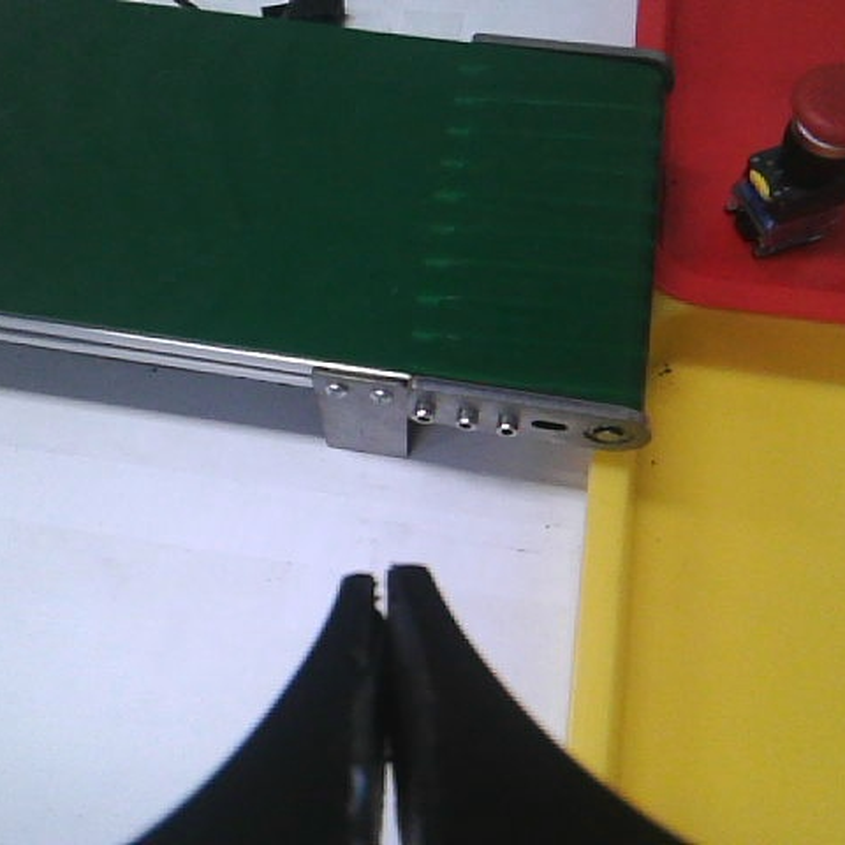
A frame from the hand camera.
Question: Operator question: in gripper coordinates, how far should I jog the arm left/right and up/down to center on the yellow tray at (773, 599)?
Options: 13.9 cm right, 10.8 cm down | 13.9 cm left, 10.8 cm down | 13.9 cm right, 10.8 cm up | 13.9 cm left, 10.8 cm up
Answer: 13.9 cm right, 10.8 cm down

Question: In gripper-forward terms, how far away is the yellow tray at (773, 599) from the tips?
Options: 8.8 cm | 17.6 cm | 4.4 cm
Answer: 17.6 cm

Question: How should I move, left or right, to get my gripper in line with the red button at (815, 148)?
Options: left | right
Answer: right

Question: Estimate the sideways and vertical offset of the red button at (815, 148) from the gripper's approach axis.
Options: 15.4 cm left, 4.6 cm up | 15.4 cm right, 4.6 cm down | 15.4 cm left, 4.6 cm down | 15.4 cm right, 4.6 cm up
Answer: 15.4 cm right, 4.6 cm up

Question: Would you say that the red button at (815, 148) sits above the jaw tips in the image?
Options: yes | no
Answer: yes

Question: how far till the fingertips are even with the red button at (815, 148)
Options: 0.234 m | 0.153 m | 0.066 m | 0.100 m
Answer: 0.234 m

